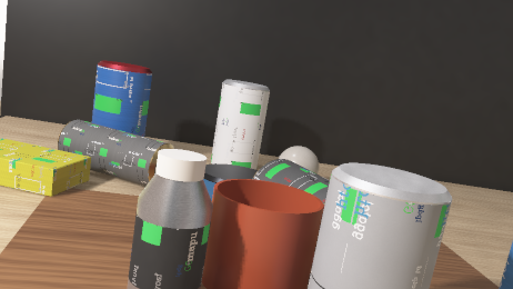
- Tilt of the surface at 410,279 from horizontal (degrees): 90 degrees
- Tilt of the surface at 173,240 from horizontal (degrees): 90 degrees
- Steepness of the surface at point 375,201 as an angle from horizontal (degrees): 90 degrees
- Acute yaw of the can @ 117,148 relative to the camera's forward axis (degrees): 67 degrees
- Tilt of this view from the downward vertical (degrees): 80 degrees
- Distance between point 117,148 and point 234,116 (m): 0.18 metres
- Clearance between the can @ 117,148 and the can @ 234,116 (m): 0.12 metres
